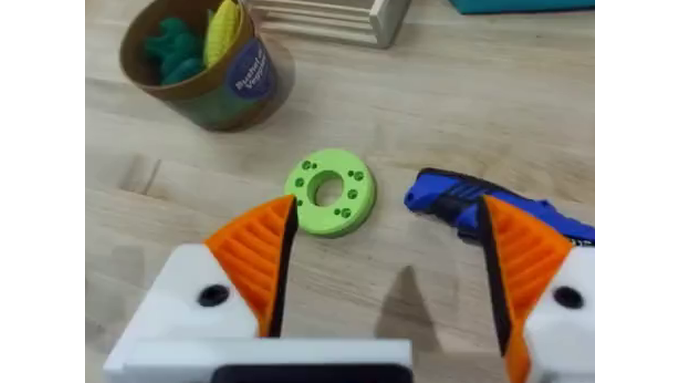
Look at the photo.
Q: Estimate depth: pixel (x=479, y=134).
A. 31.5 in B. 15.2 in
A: B. 15.2 in
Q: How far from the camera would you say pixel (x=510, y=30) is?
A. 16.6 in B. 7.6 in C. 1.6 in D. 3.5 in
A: A. 16.6 in
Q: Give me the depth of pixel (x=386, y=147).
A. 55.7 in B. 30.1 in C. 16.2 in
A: C. 16.2 in
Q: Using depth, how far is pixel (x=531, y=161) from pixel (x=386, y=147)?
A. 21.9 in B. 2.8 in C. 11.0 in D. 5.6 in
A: D. 5.6 in
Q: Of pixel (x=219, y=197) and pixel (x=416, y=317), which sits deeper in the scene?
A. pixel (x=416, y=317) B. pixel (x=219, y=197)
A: B. pixel (x=219, y=197)
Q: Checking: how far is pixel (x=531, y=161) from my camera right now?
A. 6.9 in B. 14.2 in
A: B. 14.2 in
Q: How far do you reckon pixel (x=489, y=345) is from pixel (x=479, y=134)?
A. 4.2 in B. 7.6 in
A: B. 7.6 in
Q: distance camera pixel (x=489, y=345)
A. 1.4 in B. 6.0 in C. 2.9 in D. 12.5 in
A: D. 12.5 in
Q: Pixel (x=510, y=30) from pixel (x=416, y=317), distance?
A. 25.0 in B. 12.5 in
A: B. 12.5 in
